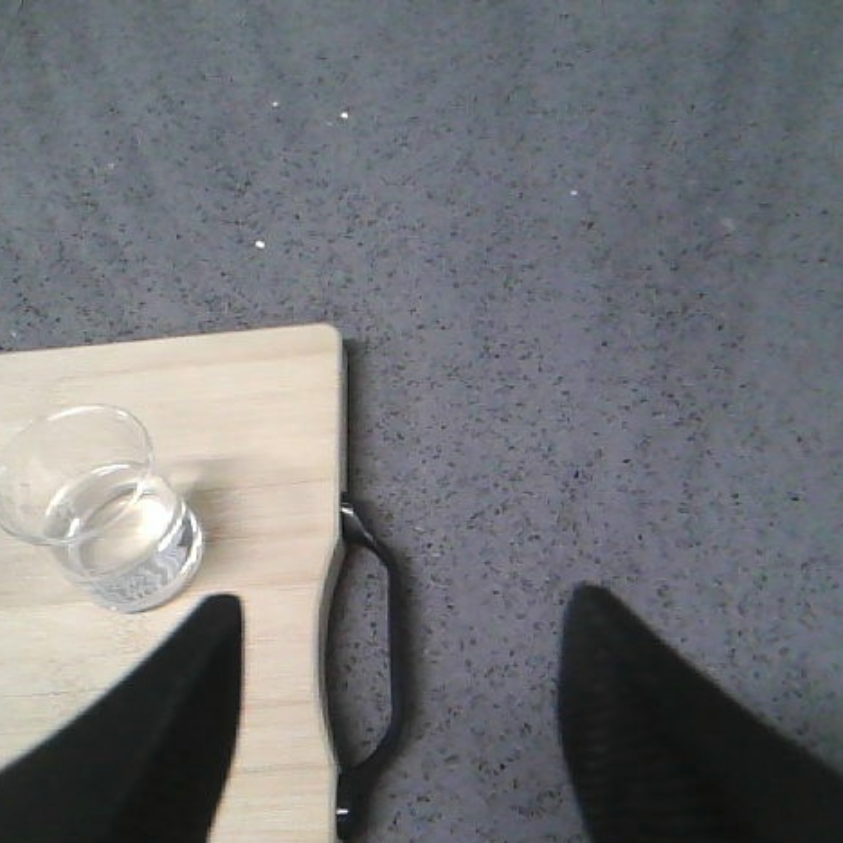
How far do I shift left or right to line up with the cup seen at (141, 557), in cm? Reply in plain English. Relative to the jaws, the side-to-side position of the cup seen at (141, 557) is 8.6 cm to the left.
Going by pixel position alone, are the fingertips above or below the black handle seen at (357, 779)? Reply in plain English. The fingertips appear above the black handle seen at (357, 779) in the 2D image.
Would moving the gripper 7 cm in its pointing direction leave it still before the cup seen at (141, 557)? yep
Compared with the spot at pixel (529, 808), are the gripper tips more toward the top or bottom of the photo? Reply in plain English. The gripper tips are nearer the top of the photo than the spot at pixel (529, 808).
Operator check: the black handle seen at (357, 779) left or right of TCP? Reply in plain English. The lateral correction needed for the black handle seen at (357, 779) is to the left.
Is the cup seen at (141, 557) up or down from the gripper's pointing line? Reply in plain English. To aim directly at the cup seen at (141, 557), the end effector must shift, in its own frame, down.
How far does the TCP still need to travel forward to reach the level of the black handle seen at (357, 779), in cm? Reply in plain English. The approach depth from the fingertips to the black handle seen at (357, 779) is about 11.5 cm.
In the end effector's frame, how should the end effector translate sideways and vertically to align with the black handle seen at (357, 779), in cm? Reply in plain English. To center the black handle seen at (357, 779) on the tool axis, the gripper moves 1.6 cm to the left and 12.8 cm down.
